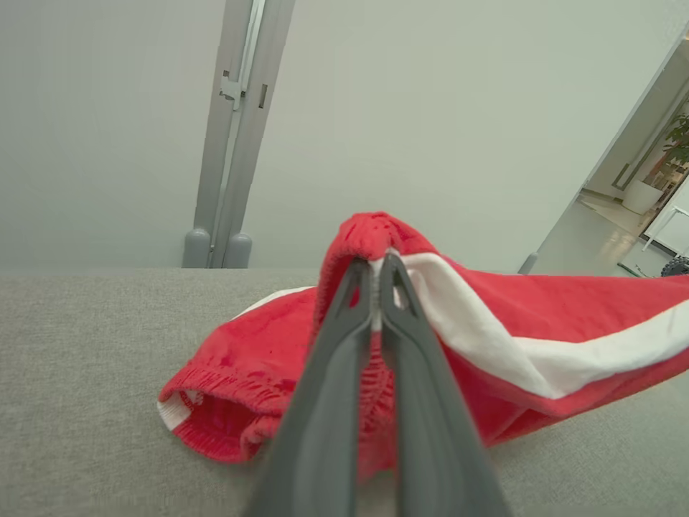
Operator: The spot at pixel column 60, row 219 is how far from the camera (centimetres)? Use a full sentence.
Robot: Along the camera's viewing axis, the spot at pixel column 60, row 219 is 52.1 centimetres out.
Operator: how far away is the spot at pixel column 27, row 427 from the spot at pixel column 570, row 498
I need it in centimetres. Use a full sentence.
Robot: From the spot at pixel column 570, row 498 to the spot at pixel column 27, row 427 it is 34.9 centimetres.
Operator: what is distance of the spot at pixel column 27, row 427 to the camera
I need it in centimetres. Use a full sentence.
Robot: The range from the camera to the spot at pixel column 27, row 427 is 18.3 centimetres.
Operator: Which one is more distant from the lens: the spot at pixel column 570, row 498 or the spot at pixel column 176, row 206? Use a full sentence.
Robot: Of the spot at pixel column 570, row 498 and the spot at pixel column 176, row 206, the camera is farther from the spot at pixel column 176, row 206.
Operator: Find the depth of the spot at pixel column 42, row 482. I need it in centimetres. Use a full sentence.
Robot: The spot at pixel column 42, row 482 is at a depth of 16.7 centimetres.
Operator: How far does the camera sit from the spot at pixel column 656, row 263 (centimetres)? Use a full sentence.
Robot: Looking through the camera, the spot at pixel column 656, row 263 is about 252.3 centimetres away.
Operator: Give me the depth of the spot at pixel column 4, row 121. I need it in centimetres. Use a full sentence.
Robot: From the viewpoint of this photo, the spot at pixel column 4, row 121 is 42.9 centimetres away.
